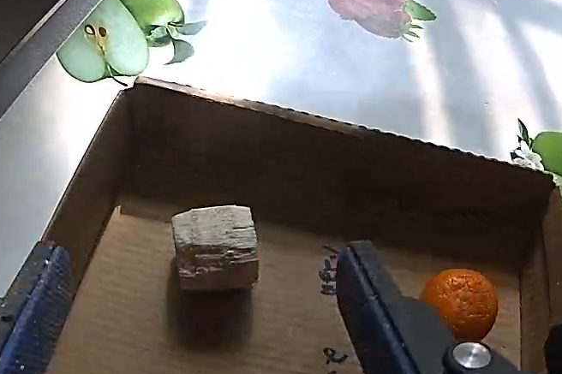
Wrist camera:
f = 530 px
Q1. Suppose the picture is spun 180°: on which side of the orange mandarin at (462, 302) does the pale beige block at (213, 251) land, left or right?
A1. Right

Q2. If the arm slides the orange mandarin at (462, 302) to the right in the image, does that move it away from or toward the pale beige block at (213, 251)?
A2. Away from

